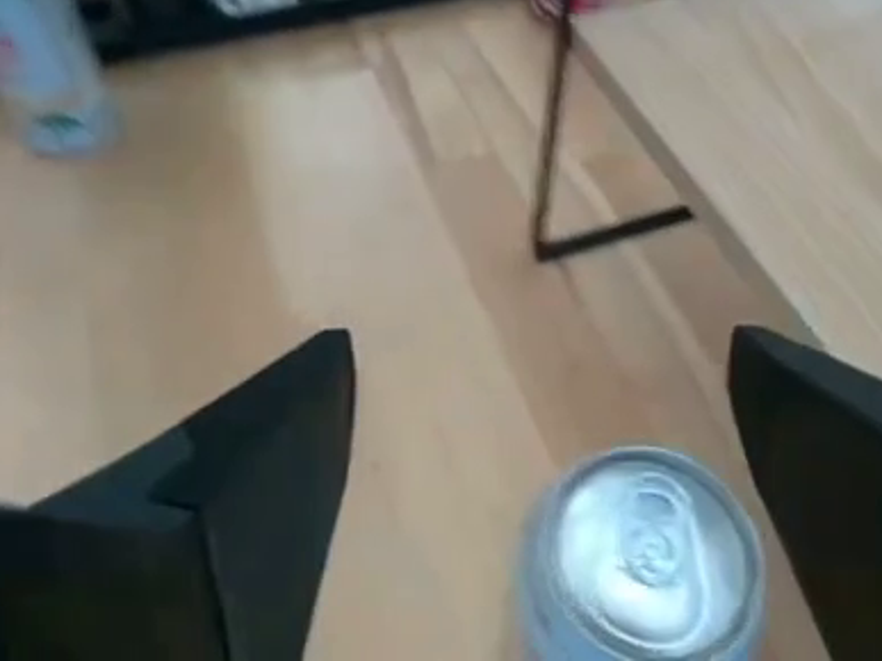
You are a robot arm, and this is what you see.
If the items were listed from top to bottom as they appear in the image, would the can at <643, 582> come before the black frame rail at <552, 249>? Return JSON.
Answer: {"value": "no"}
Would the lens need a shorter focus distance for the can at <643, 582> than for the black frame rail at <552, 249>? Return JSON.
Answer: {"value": "yes"}
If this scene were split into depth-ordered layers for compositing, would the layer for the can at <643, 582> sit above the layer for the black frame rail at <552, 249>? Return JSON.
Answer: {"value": "yes"}
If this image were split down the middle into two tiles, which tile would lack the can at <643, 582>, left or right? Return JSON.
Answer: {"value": "left"}
